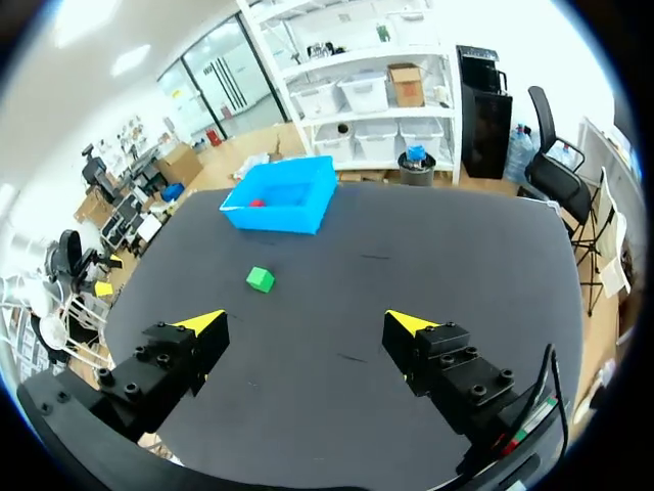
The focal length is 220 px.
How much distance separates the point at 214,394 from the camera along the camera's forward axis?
25.5cm

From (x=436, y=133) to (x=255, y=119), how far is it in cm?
336.2

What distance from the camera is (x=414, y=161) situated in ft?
4.027

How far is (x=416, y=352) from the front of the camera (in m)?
0.073

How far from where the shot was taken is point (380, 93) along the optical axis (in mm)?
1019

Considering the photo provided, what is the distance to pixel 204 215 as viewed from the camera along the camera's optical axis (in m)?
0.609

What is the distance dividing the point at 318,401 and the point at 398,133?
1.529 meters

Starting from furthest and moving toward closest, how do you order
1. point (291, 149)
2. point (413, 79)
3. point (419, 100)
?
point (291, 149), point (419, 100), point (413, 79)

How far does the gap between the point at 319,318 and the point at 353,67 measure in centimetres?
177.5

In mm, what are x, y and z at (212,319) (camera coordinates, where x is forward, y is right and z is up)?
(85, -46, -37)

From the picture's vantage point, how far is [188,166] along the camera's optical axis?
2973mm

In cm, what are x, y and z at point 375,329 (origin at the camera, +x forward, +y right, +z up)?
(26.2, 8.1, -12.2)

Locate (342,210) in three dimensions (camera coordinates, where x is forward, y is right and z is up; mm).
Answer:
(425, 56, 56)

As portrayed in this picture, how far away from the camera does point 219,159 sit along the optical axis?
127.34 inches

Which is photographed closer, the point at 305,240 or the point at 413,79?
the point at 305,240

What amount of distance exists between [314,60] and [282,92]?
0.330 m

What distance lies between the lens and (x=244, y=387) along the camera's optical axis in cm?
25.6

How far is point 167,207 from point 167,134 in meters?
2.145

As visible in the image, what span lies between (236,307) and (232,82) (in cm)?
407.6

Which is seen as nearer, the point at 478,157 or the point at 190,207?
the point at 190,207

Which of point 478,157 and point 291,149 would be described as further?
point 291,149

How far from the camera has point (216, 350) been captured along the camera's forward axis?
3.32 inches

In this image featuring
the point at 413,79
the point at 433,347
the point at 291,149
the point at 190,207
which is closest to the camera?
the point at 433,347
